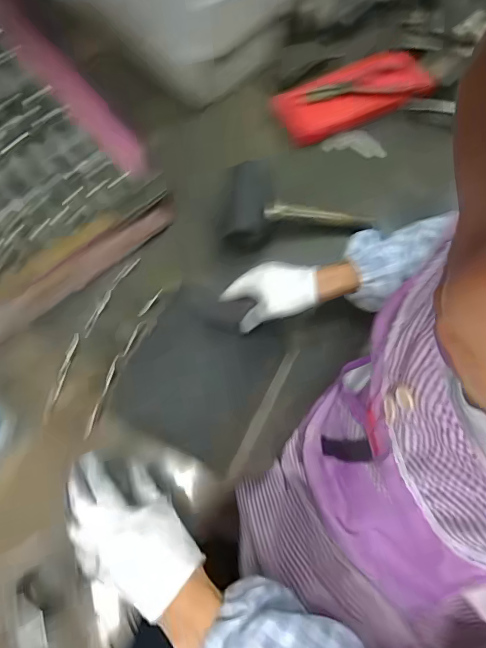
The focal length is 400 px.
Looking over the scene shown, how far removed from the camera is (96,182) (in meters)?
0.595

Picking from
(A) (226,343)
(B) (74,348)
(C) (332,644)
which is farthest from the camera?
(A) (226,343)

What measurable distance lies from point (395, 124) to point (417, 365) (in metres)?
0.591

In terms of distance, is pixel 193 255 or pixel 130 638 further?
pixel 193 255

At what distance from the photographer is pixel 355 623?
42.5cm

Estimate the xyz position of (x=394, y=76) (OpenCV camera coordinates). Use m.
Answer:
(0.269, -0.440, 0.714)

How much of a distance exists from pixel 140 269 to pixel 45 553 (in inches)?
14.98

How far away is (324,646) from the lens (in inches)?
12.63

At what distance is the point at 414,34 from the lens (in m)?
0.751

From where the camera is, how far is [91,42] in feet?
2.536

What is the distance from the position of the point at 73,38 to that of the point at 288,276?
67.0 centimetres

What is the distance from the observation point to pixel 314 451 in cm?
50.7

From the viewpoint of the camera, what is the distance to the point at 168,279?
581mm

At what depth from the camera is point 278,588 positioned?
0.347 metres

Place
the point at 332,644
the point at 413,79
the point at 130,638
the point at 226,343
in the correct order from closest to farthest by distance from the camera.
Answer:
1. the point at 332,644
2. the point at 130,638
3. the point at 226,343
4. the point at 413,79

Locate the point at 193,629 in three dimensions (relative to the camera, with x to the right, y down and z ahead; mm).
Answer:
(-40, 244, 321)

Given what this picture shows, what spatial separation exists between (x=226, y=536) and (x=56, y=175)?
59.0 cm

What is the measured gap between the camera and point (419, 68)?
72.3 cm

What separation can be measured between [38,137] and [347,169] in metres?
0.498

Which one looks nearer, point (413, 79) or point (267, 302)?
point (267, 302)

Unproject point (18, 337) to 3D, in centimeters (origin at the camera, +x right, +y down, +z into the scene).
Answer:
(-30.1, 1.8, 53.8)

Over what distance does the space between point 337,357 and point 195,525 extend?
44.1 centimetres

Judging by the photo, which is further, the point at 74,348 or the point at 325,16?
the point at 325,16
